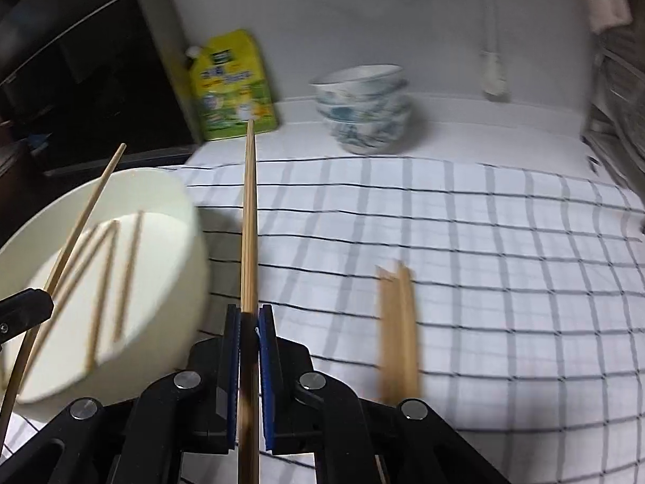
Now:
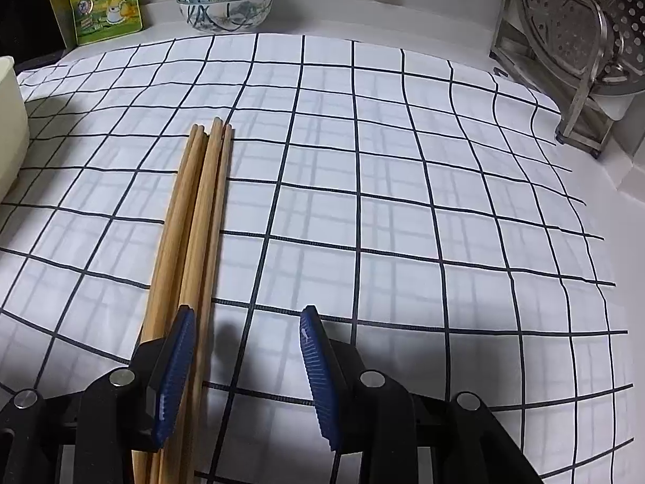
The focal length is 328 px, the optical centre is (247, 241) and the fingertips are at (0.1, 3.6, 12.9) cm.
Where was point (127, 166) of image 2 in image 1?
[327, 308]
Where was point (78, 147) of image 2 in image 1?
[266, 278]
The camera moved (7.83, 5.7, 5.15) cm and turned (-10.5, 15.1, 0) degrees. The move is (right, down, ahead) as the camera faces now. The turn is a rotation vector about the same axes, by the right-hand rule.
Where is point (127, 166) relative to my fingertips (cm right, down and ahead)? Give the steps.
Same point in image 1: (327, 308)
Lens distortion: too large to triangulate
Estimated depth ≈ 21.1 cm
Right of the camera ≈ -8.2 cm
Down from the camera ≈ -5.2 cm
Offset = (right, down, depth) − fingertips = (-8.2, -5.2, 21.1) − (0.1, 3.6, 12.9) = (-8.3, -8.8, 8.2) cm
If I closed now, would that point be between the fingertips? no
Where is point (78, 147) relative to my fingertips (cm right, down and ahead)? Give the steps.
Same point in image 1: (266, 278)
Lens distortion: too large to triangulate
Estimated depth ≈ 23.3 cm
Right of the camera ≈ -13.7 cm
Down from the camera ≈ -7.7 cm
Offset = (right, down, depth) − fingertips = (-13.7, -7.7, 23.3) − (0.1, 3.6, 12.9) = (-13.8, -11.3, 10.4) cm
If I closed now, would that point be between the fingertips? no
